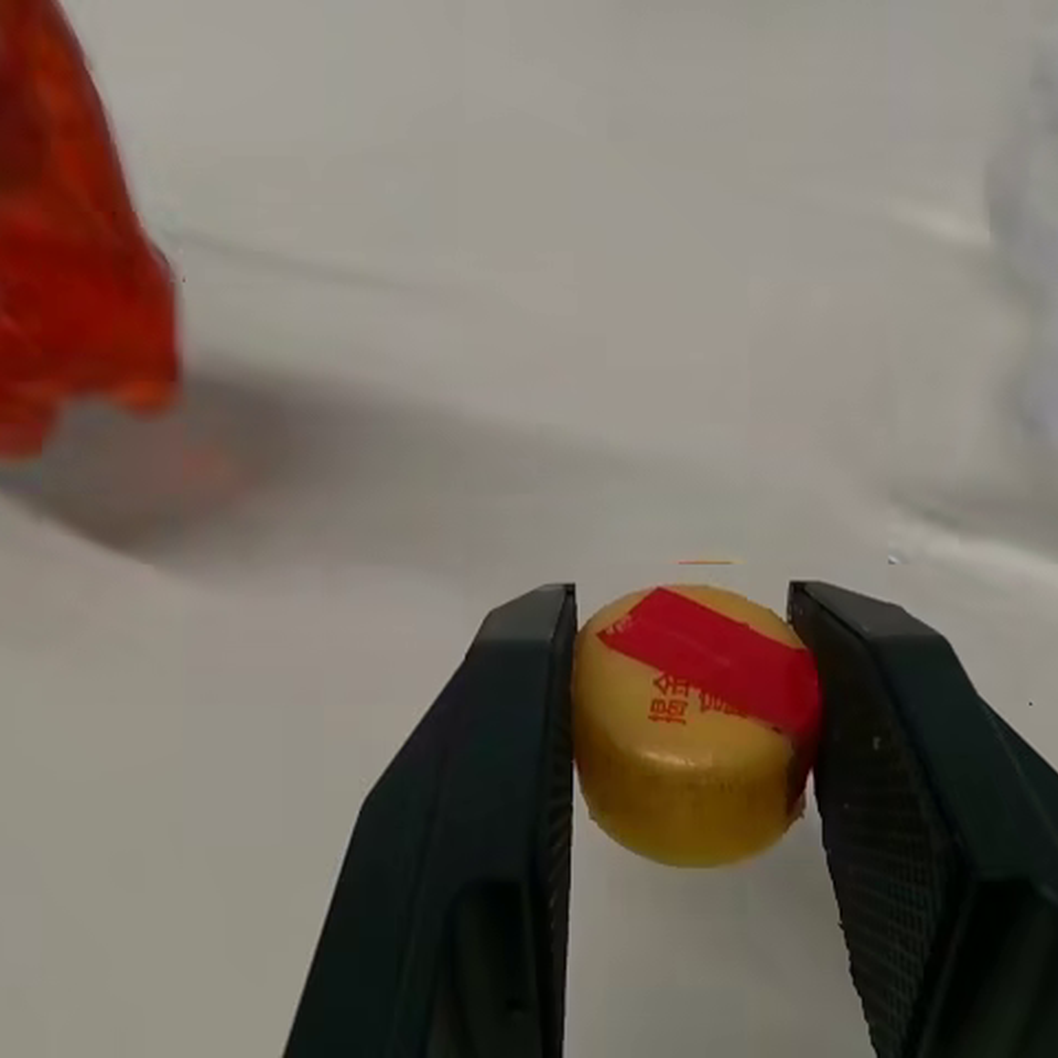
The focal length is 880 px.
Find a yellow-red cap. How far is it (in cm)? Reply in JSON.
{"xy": [697, 724], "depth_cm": 8.0}
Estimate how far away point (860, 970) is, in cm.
7.6
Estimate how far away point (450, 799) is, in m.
0.065
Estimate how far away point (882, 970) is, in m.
0.071
